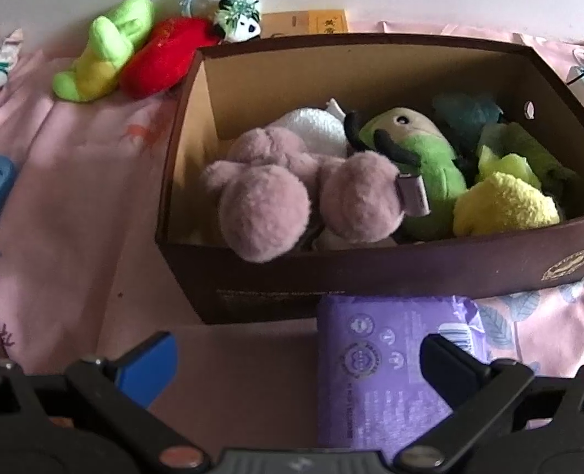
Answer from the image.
**Could you check which is nearer to the camera, point (x=82, y=459) or the purple soft pack at (x=379, y=368)? Answer in JSON.**
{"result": "point (x=82, y=459)"}

**Could you check which is nearer to the camera, the box at (x=401, y=274) or point (x=424, y=175)? Answer in JSON.**
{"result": "box at (x=401, y=274)"}

**Could you check which is nearer to the camera, point (x=65, y=275) or point (x=496, y=409)? Answer in JSON.**
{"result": "point (x=496, y=409)"}

**Could you check which is nearer to the camera, point (x=197, y=271) or point (x=56, y=353)? Answer in JSON.**
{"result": "point (x=197, y=271)"}

**Not the pixel distance, the real one: how far is the box at (x=401, y=274) from the purple soft pack at (x=379, y=368), in metres? Answer in JSON.**
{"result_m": 0.05}

